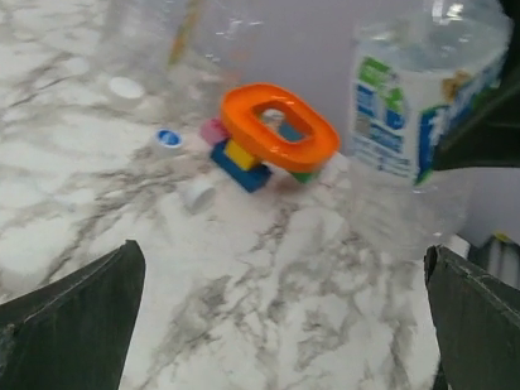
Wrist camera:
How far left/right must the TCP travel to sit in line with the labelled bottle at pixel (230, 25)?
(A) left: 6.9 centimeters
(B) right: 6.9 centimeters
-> A
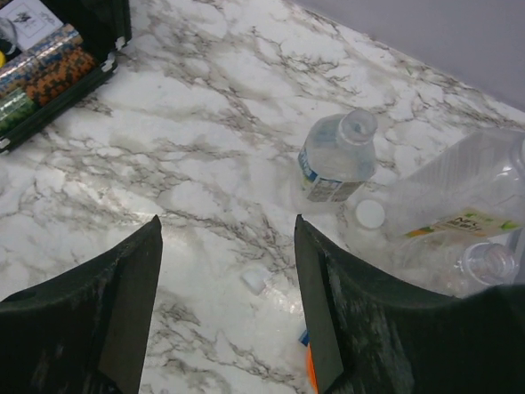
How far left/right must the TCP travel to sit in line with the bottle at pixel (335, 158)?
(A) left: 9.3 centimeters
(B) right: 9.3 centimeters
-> B
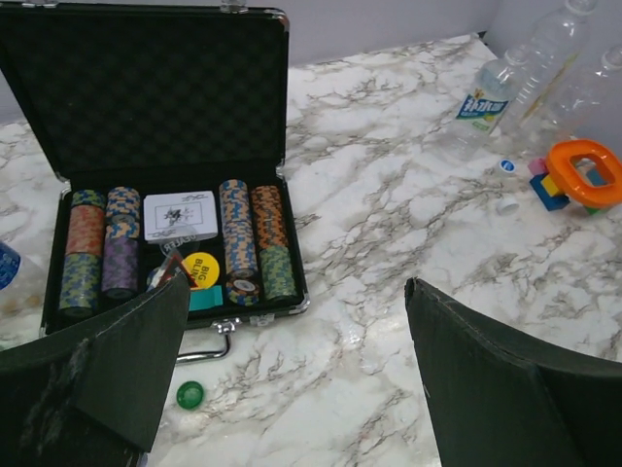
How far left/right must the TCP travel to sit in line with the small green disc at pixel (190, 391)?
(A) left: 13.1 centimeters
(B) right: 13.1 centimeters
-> A
